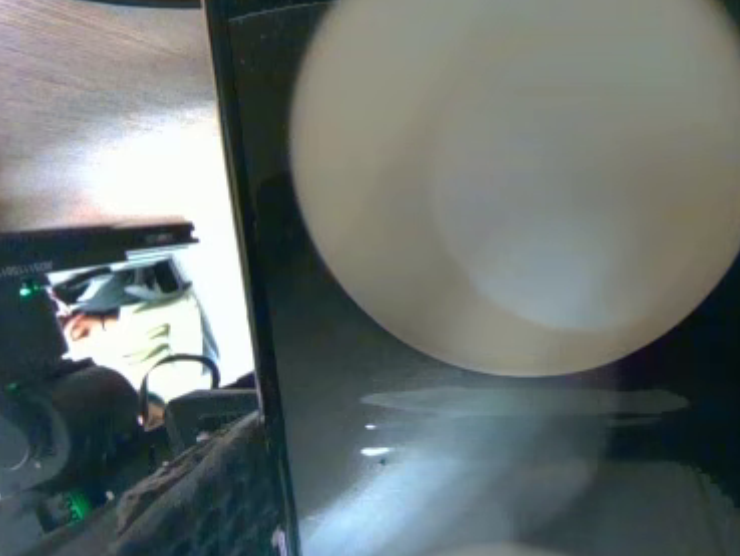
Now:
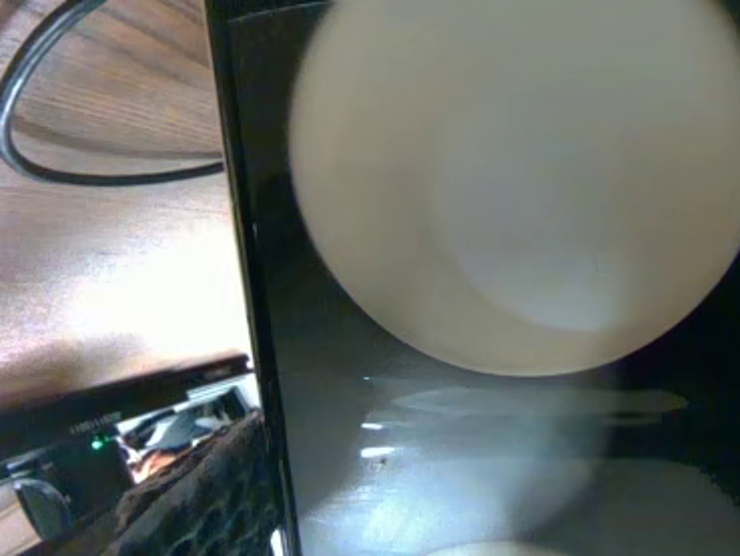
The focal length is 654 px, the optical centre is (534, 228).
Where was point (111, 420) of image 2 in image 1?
[41, 269]
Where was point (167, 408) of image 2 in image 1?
[102, 265]
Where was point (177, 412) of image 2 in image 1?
[112, 271]
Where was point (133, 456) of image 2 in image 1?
[62, 309]
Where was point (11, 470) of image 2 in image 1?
out of view
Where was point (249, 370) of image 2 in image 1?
[193, 239]
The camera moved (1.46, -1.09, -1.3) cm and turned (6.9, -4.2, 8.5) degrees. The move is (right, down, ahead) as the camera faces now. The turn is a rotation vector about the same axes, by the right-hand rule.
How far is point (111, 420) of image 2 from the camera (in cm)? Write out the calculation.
In image 1: (41, 269)
Lens distortion: too large to triangulate
Estimated depth ≈ 49.3 cm
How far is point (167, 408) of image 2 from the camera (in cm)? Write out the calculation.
In image 1: (102, 265)
Lens distortion: small
Without the rotation = (102, 265) rotated by (-6.9, 4.2, -8.5) degrees = (176, 400)
Parallax in x = 176 - 167 = 9 px, too small to triangulate
Estimated depth ≈ 54.7 cm
